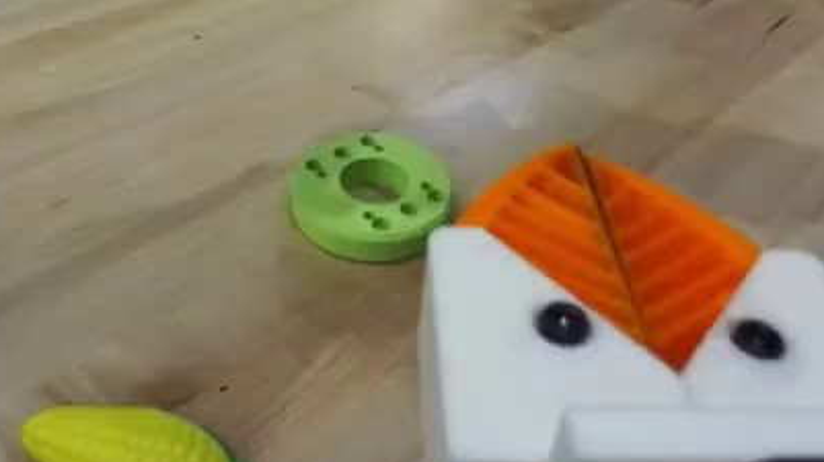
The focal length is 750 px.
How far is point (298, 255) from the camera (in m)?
0.388
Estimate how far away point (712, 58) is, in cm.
59.4
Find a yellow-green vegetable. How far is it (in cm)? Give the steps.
Pixel: (120, 454)
Endpoints: (31, 456), (233, 456)
Size in pixels = 233 - 31 = 202 px
Real size ≈ 7.4 cm
Depth = focal length * real size / size in pixels = 750 * 7.4 / 202 = 27.5 cm
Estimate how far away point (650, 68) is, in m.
0.573
